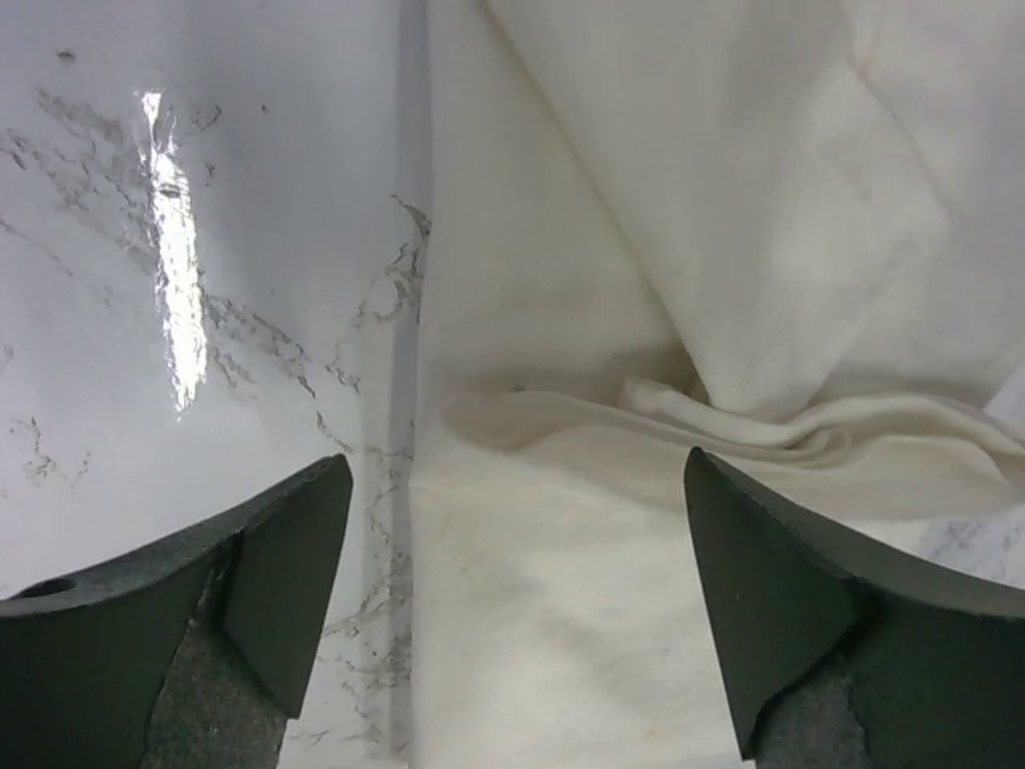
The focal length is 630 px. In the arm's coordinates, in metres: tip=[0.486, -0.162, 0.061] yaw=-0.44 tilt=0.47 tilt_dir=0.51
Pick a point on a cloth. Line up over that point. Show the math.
Cloth: at (727, 225)
Going straight down, the gripper lands at: (474, 382)
Gap right in the picture ≈ 0.073 m
Gap up in the picture ≈ 0.043 m
Picture right, in the arm's axes = (cos(yaw), sin(yaw)) = (cos(-0.44), sin(-0.44)) = (0.905, -0.426)
Picture up, in the arm's axes = (-sin(yaw), cos(yaw)) = (0.426, 0.905)
Move = gap right × picture right + gap up × picture up = 0.073 × (0.905, -0.426) + 0.043 × (0.426, 0.905) = (0.084, 0.008) m
Goal = tip + move = (0.486, -0.162) + (0.084, 0.008) = (0.570, -0.154) m
Distance to move = √(0.084² + 0.008²) = 0.084 m
Lined up before the move (within 0.02 m)? 0.084 ≥ 0.02, so no
